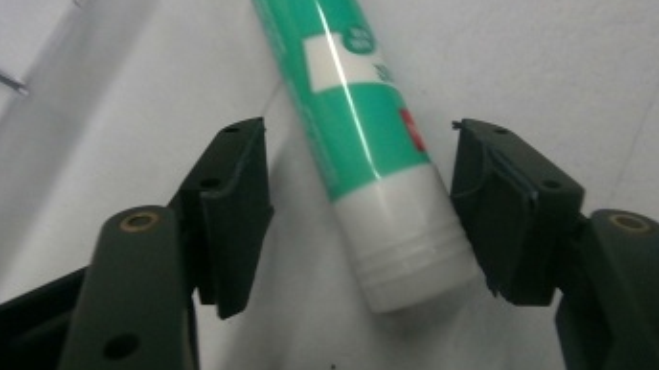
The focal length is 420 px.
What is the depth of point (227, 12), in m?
0.12
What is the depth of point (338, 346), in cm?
10.5
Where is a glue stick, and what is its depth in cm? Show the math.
Location: (412, 257)
Opposite edges: (309, 141), (404, 105)
Apparent size = sqrt((404 - 309)^2 + (141 - 105)^2) = 102 px
Real size: about 2.2 cm
Depth = focal length * real size / apparent size = 420 * 2.2 / 102 = 9.1 cm
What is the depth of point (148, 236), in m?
0.07
